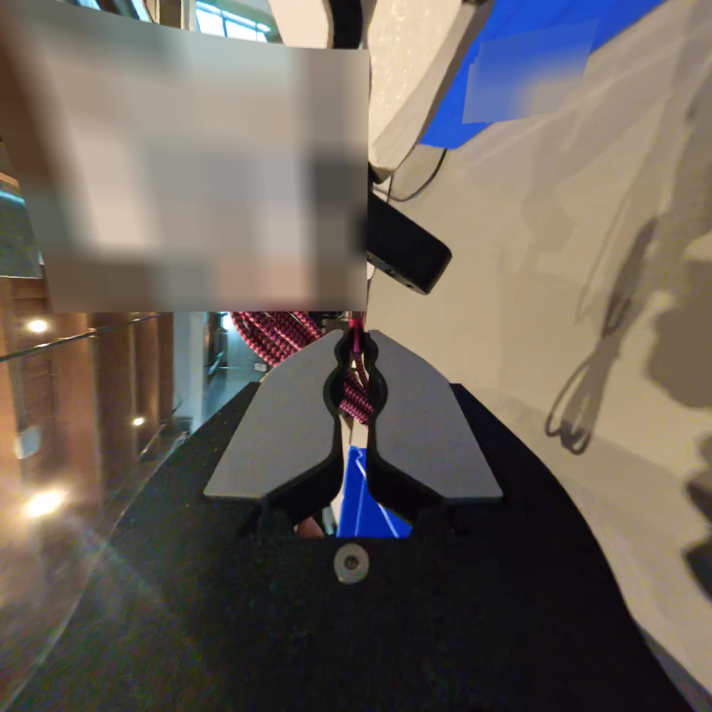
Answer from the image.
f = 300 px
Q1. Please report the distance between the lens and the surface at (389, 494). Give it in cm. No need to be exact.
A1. ~7 cm

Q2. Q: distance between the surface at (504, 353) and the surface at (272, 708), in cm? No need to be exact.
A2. ~29 cm

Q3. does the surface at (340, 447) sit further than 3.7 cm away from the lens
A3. yes

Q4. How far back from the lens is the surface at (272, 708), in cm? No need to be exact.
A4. ~4 cm

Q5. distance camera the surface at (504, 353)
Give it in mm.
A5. ~278 mm

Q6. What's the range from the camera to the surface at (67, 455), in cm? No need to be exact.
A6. ~392 cm

